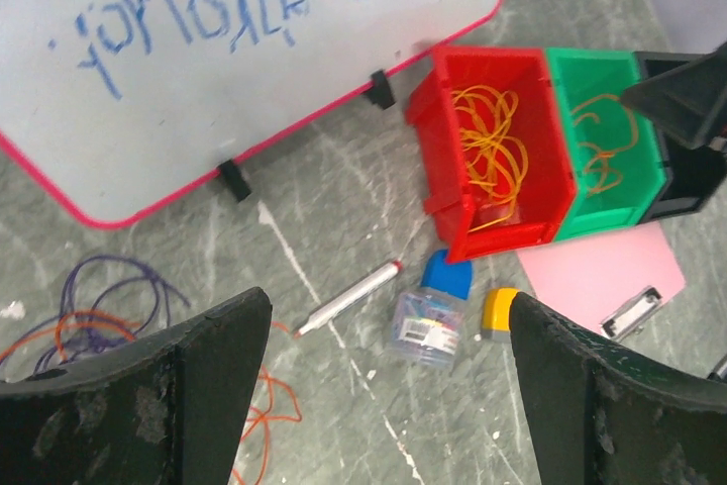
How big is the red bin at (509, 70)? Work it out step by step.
Physical size: about 18.3 cm
Edges: (468, 47), (511, 249)
Size in the image = sqrt((511 - 468)^2 + (249 - 47)^2) = 207 px
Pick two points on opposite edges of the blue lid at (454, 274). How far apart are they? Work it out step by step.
Physical size: about 4.5 cm
Edges: (426, 265), (471, 280)
Size in the image = sqrt((471 - 426)^2 + (280 - 265)^2) = 47 px
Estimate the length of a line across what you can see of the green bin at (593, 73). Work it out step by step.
Physical size: about 18.1 cm
Edges: (603, 50), (611, 228)
Size in the image = sqrt((611 - 603)^2 + (228 - 50)^2) = 178 px
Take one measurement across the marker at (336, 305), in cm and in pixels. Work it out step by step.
Physical size: about 11.0 cm
Edges: (294, 335), (400, 262)
Size in the image = sqrt((400 - 294)^2 + (335 - 262)^2) = 129 px
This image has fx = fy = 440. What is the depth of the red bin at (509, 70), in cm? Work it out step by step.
Distance = focal length * physical size / size in the image = 440 * 18.3 / 207 = 38.9 cm
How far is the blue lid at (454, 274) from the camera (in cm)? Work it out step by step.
Distance = focal length * physical size / size in the image = 440 * 4.5 / 47 = 42.1 cm
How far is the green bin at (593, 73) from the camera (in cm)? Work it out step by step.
Distance = focal length * physical size / size in the image = 440 * 18.1 / 178 = 44.7 cm
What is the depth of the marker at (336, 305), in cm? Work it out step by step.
Distance = focal length * physical size / size in the image = 440 * 11.0 / 129 = 37.5 cm
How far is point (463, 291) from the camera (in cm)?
40.4
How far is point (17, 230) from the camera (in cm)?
29.9
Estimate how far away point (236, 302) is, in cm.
12.2
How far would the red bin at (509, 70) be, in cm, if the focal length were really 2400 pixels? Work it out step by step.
Distance = focal length * physical size / size in the image = 2400 * 18.3 / 207 = 212.2 cm
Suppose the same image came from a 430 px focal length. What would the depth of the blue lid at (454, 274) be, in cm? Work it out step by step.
Distance = focal length * physical size / size in the image = 430 * 4.5 / 47 = 41.2 cm
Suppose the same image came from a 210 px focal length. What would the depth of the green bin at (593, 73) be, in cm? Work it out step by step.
Distance = focal length * physical size / size in the image = 210 * 18.1 / 178 = 21.4 cm
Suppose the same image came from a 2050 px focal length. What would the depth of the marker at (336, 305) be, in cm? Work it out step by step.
Distance = focal length * physical size / size in the image = 2050 * 11.0 / 129 = 174.8 cm
